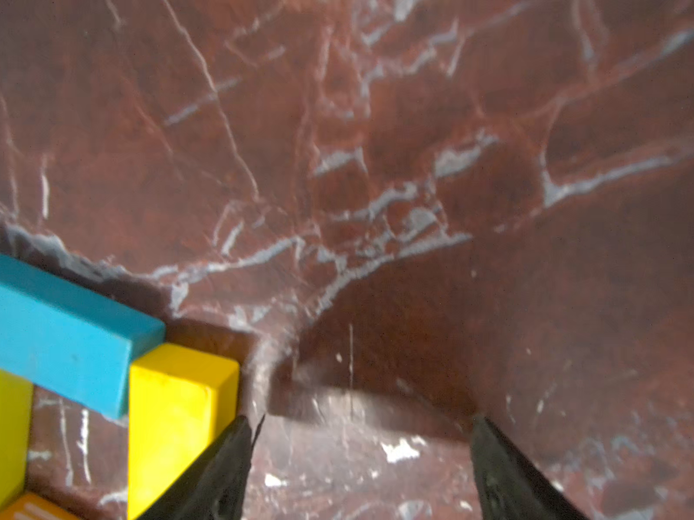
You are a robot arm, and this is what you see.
(1) What is the depth value of point x=304, y=206?
Solution: 0.092 m.
(2) Which is the more faraway one, point x=556, y=38 or point x=166, y=328?
Solution: Point x=166, y=328.
(3) Camera-to-point x=581, y=378 range?
Solution: 0.087 m.
(4) Can you measure point x=428, y=443 to point x=581, y=378?
Solution: 0.052 m.
(5) Find the depth of point x=80, y=61.
Solution: 0.096 m.
